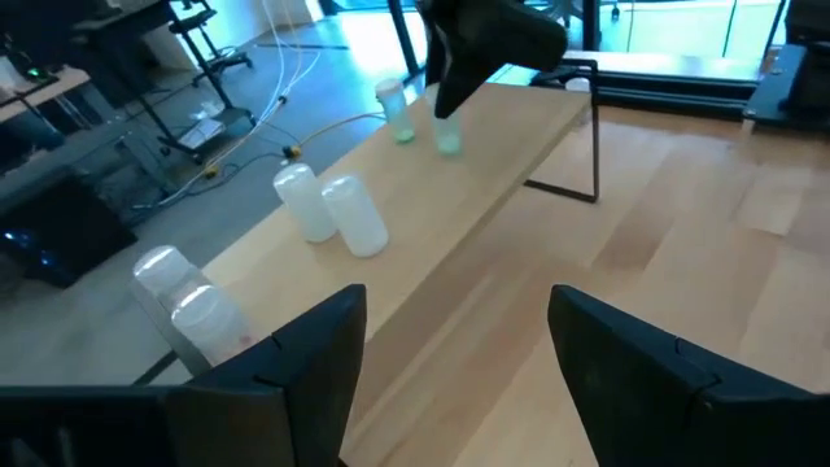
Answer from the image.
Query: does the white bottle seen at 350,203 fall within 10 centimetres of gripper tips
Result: No.
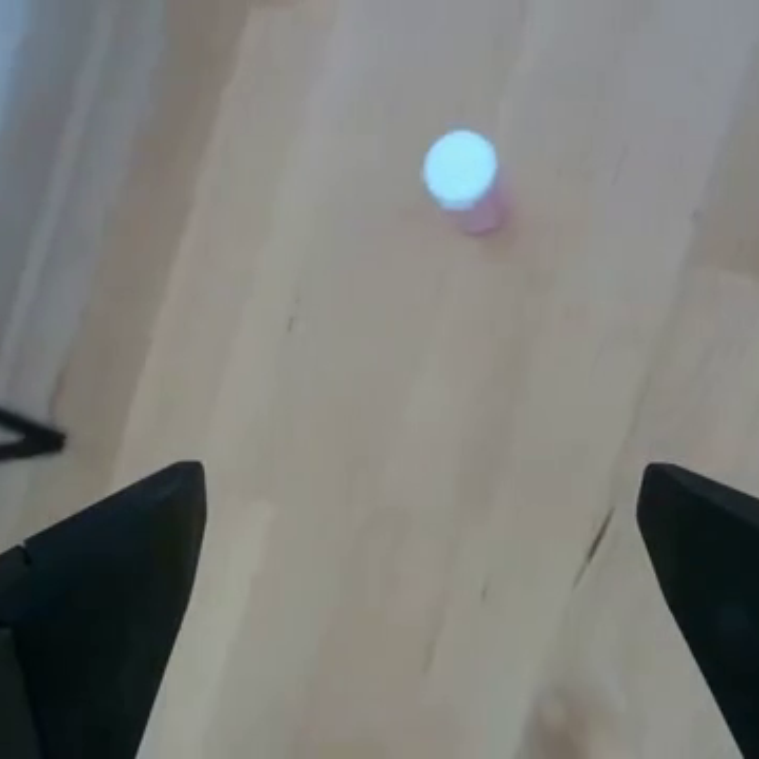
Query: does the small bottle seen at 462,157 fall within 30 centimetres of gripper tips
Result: Yes.
